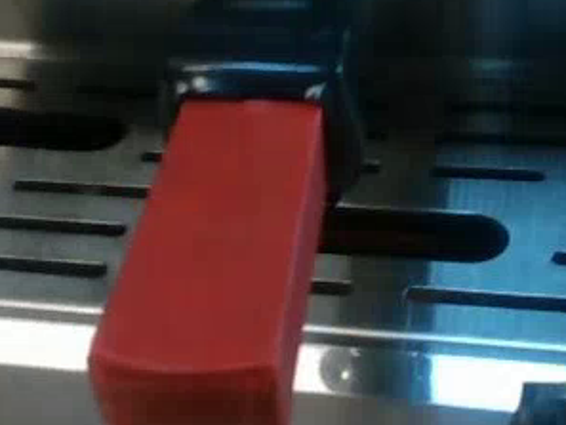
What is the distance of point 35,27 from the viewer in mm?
363

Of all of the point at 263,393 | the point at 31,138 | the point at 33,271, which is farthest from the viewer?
the point at 31,138

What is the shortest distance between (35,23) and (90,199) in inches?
3.26

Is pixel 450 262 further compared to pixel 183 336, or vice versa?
pixel 450 262

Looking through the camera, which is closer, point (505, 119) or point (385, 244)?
point (385, 244)

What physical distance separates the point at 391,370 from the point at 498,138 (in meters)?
0.088

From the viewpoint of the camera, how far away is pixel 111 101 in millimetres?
343

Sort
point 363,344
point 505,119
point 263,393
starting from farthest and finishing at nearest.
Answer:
point 505,119 > point 363,344 > point 263,393

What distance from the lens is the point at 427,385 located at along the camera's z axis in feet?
0.812

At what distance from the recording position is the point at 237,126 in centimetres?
15.1

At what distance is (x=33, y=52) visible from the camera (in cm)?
36.6

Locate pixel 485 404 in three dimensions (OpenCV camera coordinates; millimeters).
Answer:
(43, 41, 244)

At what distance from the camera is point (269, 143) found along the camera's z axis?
5.83 inches

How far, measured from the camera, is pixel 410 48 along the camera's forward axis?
0.340 meters

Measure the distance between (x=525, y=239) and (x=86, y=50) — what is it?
156 mm

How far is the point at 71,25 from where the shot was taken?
1.181 ft

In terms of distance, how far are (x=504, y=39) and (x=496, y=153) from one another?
0.143 feet

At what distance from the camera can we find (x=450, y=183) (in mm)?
298

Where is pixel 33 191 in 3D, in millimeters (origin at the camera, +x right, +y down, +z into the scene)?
(-66, -6, 310)

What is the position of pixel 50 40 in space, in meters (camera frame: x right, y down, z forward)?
(-0.072, -0.053, 0.365)

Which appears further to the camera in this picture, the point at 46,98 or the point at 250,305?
the point at 46,98

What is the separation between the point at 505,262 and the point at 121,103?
5.10 inches
